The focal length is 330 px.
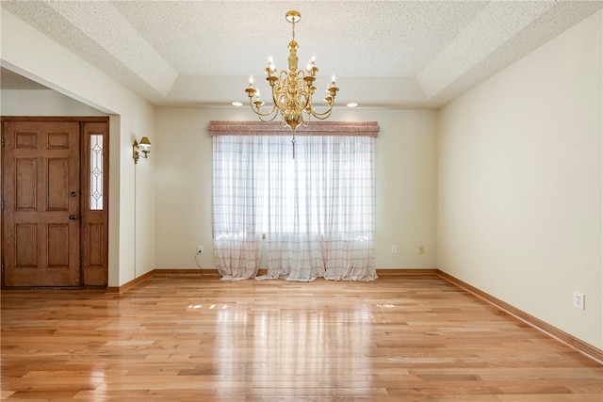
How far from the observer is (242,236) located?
5.22 meters

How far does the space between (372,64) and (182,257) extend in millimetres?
4023

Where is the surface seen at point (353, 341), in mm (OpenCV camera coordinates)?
(452, 1213, 2881)

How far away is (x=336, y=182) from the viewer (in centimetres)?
524

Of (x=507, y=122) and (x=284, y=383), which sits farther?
(x=507, y=122)

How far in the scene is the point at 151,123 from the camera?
5172 mm

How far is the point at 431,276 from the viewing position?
531cm

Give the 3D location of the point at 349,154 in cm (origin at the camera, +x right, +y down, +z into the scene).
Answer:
(75, -73, 524)

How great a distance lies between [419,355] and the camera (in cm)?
262

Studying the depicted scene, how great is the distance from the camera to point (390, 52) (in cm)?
400

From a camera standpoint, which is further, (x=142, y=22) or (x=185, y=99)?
(x=185, y=99)

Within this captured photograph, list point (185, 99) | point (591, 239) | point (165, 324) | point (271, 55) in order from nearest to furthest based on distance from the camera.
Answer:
point (591, 239) → point (165, 324) → point (271, 55) → point (185, 99)

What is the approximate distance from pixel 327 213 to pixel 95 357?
348 centimetres

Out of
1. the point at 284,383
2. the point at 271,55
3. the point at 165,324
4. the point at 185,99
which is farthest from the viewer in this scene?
the point at 185,99

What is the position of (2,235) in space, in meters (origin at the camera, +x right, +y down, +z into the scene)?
(-4.03, 0.47, 4.49)

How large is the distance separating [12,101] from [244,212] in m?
3.43

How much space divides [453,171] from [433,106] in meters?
1.11

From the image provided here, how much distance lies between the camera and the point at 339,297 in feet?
13.8

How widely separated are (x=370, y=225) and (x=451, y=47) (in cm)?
266

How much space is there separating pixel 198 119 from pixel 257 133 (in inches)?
39.6

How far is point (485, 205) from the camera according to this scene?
411cm

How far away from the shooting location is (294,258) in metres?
5.23

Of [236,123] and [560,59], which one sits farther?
[236,123]
